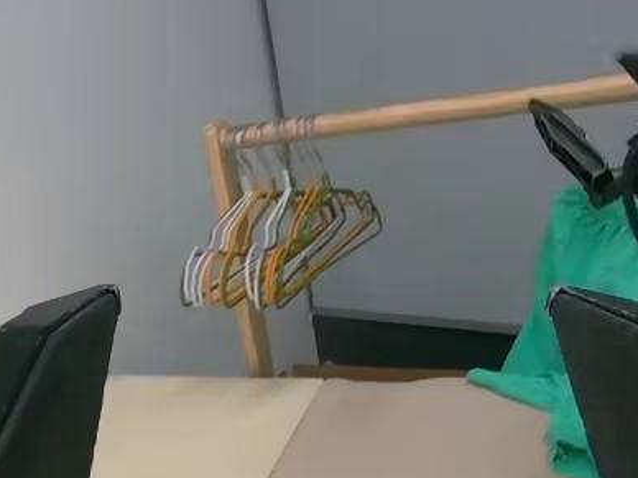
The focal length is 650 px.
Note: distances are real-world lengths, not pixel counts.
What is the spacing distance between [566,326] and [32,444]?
0.08 metres

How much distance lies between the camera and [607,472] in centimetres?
9.2

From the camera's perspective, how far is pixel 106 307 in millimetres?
96

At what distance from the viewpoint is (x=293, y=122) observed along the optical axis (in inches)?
27.71

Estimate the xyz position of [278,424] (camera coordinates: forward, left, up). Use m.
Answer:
(0.663, 0.043, -0.195)

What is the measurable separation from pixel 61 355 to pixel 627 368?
72 mm

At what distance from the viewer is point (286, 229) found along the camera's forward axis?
2.251 feet

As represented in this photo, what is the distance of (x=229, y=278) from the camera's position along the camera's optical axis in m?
0.66

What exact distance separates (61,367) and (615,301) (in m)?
0.08

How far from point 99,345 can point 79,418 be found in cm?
1.3

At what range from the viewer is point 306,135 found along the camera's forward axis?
69.9 centimetres

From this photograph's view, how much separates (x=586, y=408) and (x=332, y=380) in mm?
653

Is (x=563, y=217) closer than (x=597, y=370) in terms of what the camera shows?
No

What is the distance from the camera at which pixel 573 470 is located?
1.718ft

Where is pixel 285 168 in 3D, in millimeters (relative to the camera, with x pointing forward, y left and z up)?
(714, 39, 77)

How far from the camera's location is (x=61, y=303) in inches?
3.43

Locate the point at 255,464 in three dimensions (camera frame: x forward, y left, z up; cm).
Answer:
(60.1, 6.1, -21.6)

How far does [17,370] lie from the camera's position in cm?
6.8
